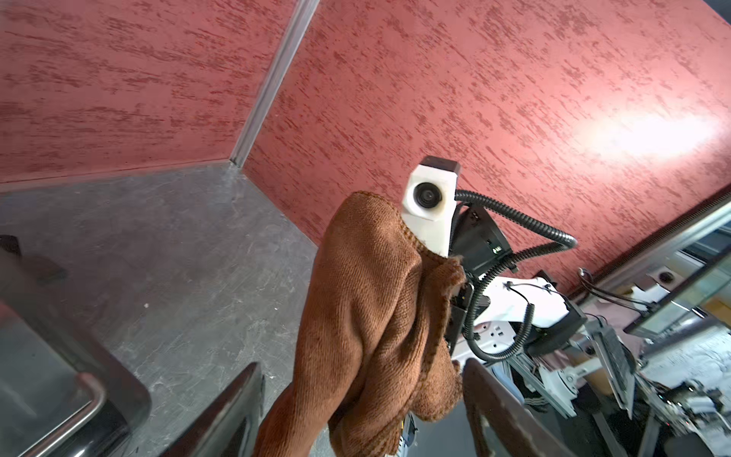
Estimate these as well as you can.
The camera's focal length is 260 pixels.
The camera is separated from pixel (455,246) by 26.8 centimeters.
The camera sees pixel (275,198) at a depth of 91.6 centimeters.
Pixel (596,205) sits 62.1 centimeters from the camera.
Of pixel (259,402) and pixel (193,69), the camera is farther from pixel (193,69).
